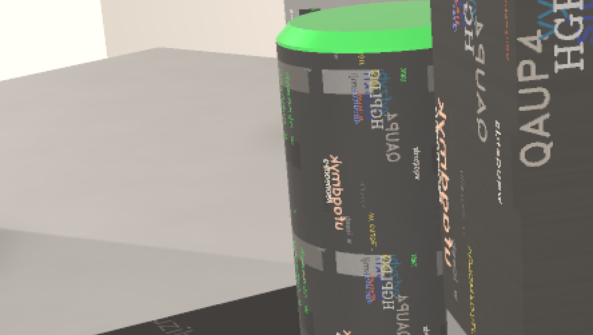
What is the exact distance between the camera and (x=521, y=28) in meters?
0.217

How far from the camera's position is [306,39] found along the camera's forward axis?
32.0 cm

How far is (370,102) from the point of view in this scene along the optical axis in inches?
12.29

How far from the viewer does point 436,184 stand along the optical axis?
0.318m

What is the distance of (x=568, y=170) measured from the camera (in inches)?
8.85

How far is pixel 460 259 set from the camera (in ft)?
0.898

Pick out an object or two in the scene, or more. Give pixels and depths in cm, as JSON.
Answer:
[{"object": "can", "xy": [367, 220], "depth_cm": 32.1}]

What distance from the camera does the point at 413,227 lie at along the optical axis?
0.320m

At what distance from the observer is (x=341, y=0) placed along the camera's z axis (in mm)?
690
